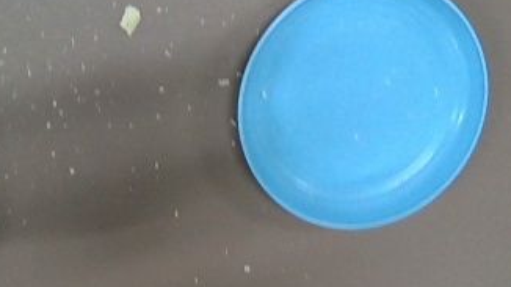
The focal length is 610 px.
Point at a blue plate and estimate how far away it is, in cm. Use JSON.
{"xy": [366, 93], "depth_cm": 48.0}
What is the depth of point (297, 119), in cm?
47.8
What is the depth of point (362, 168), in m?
0.497
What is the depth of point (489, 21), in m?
0.482
